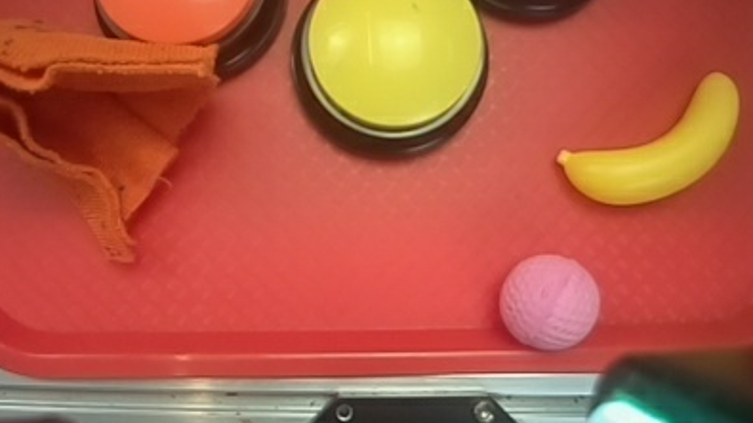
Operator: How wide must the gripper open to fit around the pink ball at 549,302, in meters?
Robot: 0.041 m
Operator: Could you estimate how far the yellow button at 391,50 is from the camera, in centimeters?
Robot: 25.7 cm
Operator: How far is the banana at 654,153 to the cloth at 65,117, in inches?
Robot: 10.0 in
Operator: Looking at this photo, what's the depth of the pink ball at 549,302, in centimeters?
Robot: 26.0 cm
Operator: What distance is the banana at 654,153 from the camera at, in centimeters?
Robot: 27.6 cm
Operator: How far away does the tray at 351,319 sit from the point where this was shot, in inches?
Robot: 11.4 in
